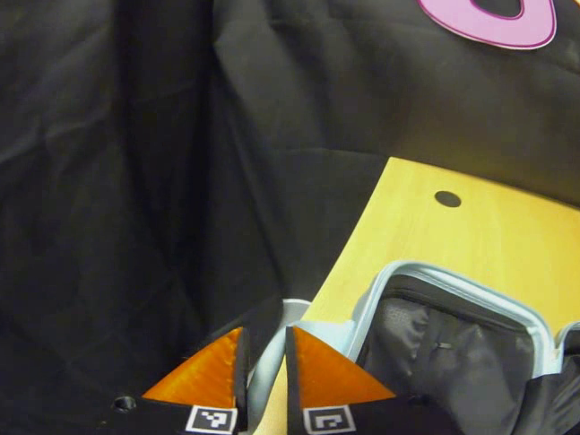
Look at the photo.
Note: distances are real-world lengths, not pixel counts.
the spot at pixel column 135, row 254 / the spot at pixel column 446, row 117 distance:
25.2 inches
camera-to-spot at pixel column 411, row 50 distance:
16.3 inches
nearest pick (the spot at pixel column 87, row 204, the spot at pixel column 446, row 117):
the spot at pixel column 87, row 204
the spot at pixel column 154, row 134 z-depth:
15.7 inches
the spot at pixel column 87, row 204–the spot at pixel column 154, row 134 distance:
6.5 inches
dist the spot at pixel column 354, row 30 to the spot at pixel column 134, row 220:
21.9 inches
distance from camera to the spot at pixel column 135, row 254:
16.5 inches
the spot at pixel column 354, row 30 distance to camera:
17.0 inches
